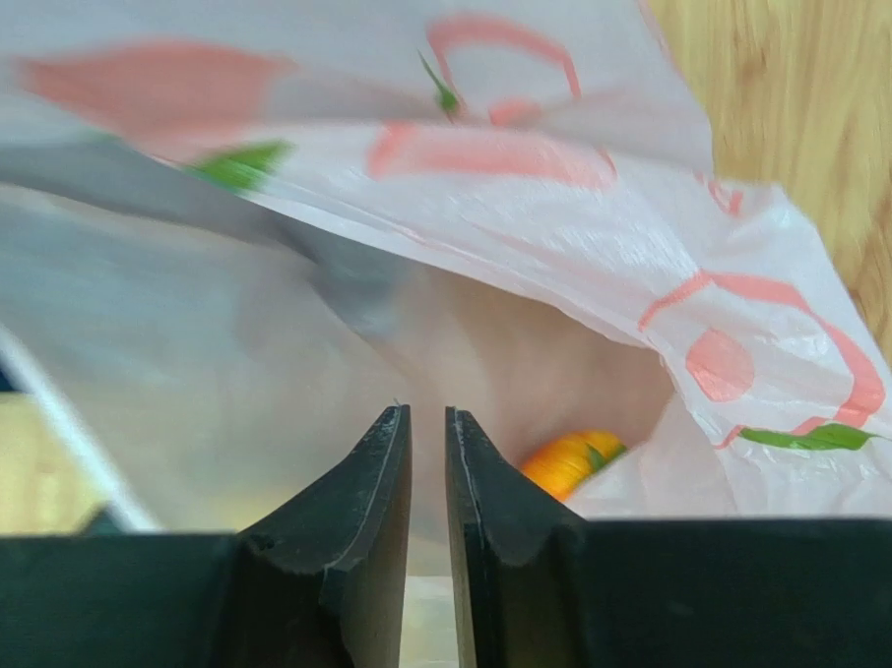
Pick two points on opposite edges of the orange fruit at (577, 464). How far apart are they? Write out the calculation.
True size ≈ 2.7 cm
Endpoints: (556, 439), (589, 478)
Size in the image = √((589 - 556)² + (478 - 439)²) = 51 px
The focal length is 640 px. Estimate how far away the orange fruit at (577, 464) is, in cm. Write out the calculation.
Depth = focal length · true size / size in the image = 640 · 2.7 / 51 = 33.9 cm
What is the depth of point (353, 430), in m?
0.327
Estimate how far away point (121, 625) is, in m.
0.031
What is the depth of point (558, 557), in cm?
3.7
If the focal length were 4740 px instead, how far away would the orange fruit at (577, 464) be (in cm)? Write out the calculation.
Depth = focal length · true size / size in the image = 4740 · 2.7 / 51 = 250.9 cm
